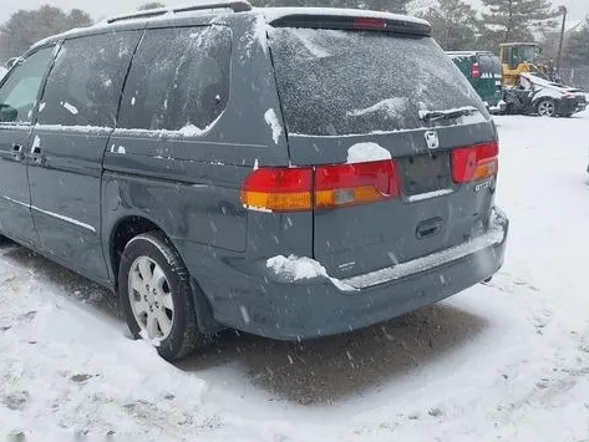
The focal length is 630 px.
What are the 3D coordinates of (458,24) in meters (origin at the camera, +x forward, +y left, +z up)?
(43.34, -11.42, 13.67)

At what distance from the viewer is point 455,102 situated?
3.47m

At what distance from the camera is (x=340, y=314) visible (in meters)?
2.84

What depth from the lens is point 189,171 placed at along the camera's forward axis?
3023 millimetres

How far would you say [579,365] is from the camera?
11.4 ft

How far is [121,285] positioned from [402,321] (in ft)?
5.82

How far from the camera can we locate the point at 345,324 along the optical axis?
2.87 m

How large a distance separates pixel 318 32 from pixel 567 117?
61.7 feet

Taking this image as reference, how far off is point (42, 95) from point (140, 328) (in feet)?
6.25

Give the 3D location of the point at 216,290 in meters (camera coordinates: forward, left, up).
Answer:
(3.04, 0.38, -0.34)

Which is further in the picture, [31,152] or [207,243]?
[31,152]

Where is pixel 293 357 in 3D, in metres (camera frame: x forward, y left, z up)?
(3.56, 0.01, -0.78)

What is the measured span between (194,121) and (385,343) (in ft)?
5.69

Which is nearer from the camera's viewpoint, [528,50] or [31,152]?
[31,152]

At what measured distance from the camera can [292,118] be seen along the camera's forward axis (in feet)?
8.99

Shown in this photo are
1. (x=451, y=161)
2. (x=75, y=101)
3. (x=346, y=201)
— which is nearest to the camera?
(x=346, y=201)

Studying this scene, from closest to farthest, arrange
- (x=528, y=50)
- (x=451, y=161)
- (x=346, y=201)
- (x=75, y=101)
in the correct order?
(x=346, y=201) → (x=451, y=161) → (x=75, y=101) → (x=528, y=50)

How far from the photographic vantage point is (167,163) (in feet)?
10.3

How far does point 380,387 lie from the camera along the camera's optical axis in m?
3.25

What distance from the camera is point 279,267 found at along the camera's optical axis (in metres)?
2.74

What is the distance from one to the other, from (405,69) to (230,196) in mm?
1206

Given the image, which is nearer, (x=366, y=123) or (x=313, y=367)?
(x=366, y=123)

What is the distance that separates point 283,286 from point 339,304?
10.8 inches
